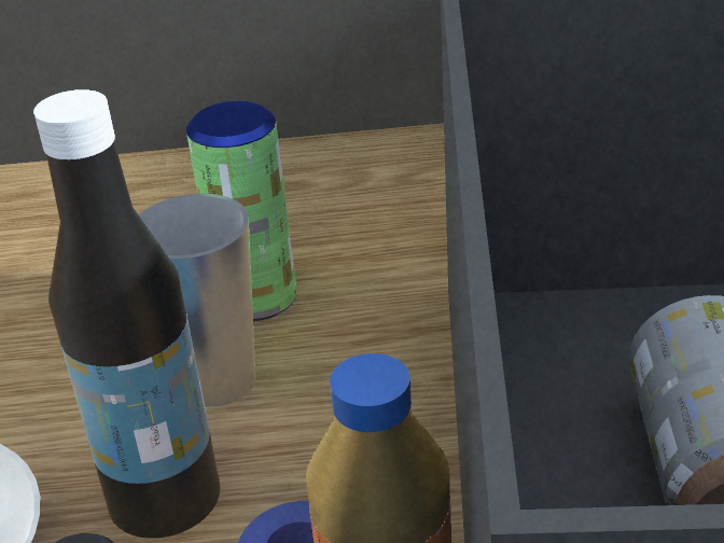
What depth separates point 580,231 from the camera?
27.15 inches

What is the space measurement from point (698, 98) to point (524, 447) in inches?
8.78

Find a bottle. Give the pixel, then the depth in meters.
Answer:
(124, 332), 0.496 meters

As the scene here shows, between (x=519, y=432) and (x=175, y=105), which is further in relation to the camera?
(x=175, y=105)

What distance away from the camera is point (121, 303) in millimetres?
491

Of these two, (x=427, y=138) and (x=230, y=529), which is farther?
(x=427, y=138)

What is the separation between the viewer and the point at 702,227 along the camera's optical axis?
686 mm

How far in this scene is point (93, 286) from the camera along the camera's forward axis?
48.8 cm

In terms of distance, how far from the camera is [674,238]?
2.267ft

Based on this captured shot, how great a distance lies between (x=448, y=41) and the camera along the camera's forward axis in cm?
51.8

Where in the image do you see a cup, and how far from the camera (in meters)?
[212, 287], 0.596 meters

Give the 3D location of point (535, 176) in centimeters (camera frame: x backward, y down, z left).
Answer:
(-66.8, -5.7, -10.4)

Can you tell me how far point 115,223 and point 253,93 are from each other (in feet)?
1.394

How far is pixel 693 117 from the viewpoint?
643mm

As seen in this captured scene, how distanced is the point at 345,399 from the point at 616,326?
12.55 inches

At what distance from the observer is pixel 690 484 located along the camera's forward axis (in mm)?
500

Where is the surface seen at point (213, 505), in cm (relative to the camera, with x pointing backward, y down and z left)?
(-58.6, 12.3, 7.8)

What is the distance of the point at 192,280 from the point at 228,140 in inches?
3.73
